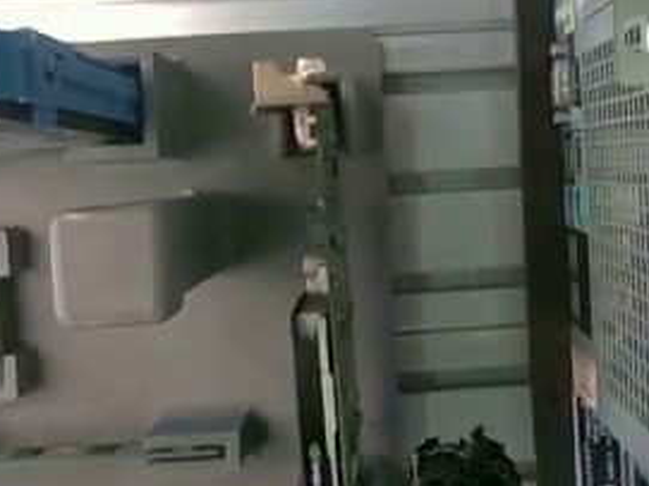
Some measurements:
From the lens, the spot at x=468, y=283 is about 15 inches away.
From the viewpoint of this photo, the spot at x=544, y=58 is 14 inches away.
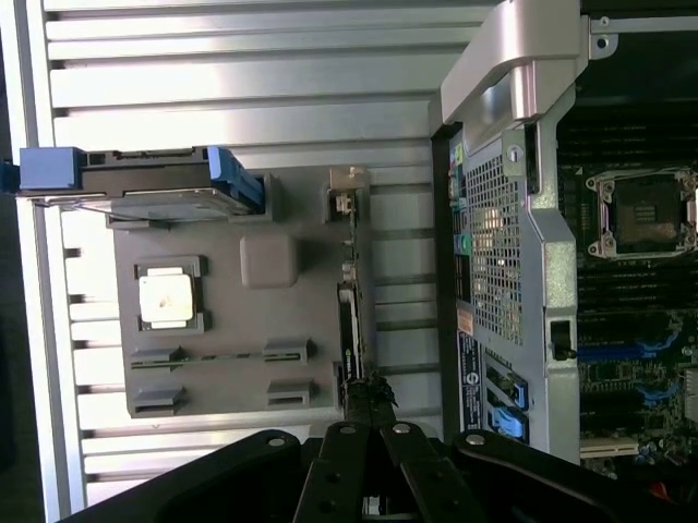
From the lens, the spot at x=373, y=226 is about 15 inches away.
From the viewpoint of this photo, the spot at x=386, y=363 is 15 inches away.
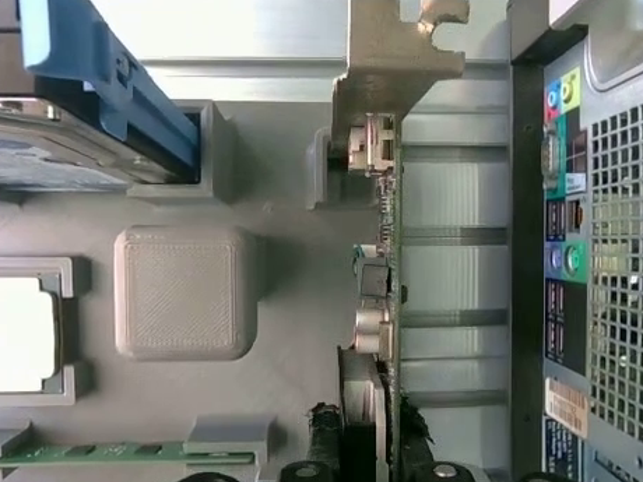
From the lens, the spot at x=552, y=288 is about 9 inches away.
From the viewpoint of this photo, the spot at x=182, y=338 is 5 inches away.
